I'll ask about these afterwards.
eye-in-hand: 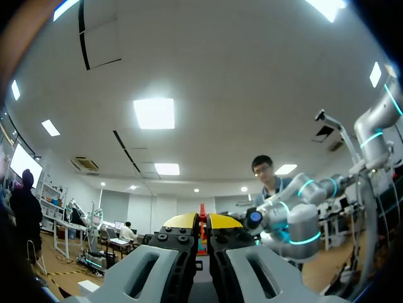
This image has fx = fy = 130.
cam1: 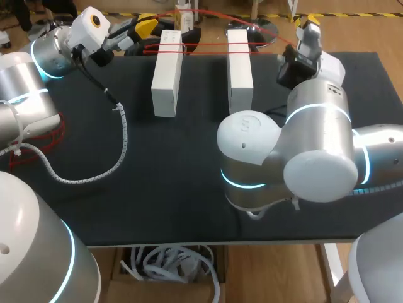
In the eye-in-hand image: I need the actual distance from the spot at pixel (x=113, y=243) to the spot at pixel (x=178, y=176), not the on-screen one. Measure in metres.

The distance from the spot at pixel (x=113, y=243) to the spot at pixel (x=178, y=176) is 2.58 m.

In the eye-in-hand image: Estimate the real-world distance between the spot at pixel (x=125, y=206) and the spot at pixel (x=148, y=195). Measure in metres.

Between the spot at pixel (x=125, y=206) and the spot at pixel (x=148, y=195), the distance is 1.29 m.

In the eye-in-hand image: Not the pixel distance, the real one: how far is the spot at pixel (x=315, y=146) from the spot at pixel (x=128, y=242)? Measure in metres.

In the real scene, the spot at pixel (x=315, y=146) and the spot at pixel (x=128, y=242) are separated by 5.13 m, point to point.

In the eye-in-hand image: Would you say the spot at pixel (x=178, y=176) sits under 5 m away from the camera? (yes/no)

Yes

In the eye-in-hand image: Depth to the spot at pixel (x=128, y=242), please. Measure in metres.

The spot at pixel (x=128, y=242) is at a depth of 1.82 m.

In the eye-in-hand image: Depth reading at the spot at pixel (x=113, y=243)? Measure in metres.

The distance between the lens and the spot at pixel (x=113, y=243) is 1.49 m.

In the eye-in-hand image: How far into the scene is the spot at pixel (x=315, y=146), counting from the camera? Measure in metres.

The picture puts the spot at pixel (x=315, y=146) at a depth of 2.88 m.

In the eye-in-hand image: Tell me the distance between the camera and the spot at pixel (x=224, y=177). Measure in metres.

Seen from the camera, the spot at pixel (x=224, y=177) lies at a depth of 4.09 m.

